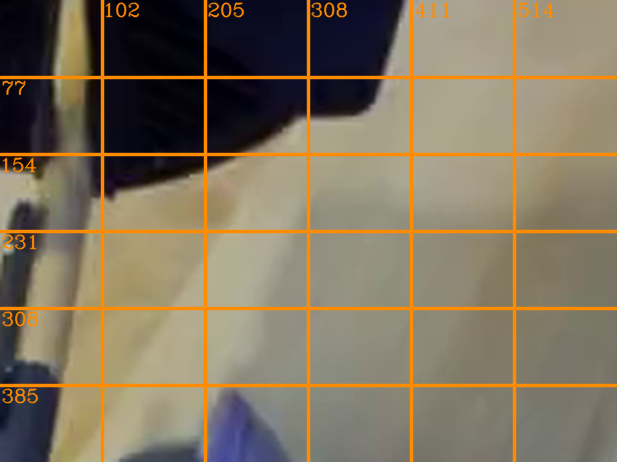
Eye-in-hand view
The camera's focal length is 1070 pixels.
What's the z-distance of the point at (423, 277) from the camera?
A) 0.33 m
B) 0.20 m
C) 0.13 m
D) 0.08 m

A

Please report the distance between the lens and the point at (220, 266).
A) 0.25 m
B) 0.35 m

B

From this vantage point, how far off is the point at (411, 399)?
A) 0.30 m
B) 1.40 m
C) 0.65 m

A

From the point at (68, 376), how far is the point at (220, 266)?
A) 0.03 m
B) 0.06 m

B

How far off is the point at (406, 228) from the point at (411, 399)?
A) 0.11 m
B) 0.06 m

B

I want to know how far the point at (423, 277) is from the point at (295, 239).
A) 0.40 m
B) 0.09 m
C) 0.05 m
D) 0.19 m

C

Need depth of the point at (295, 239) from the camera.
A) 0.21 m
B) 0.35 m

B

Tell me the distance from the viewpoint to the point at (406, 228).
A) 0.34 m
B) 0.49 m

A

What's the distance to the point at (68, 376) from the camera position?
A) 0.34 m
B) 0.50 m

A

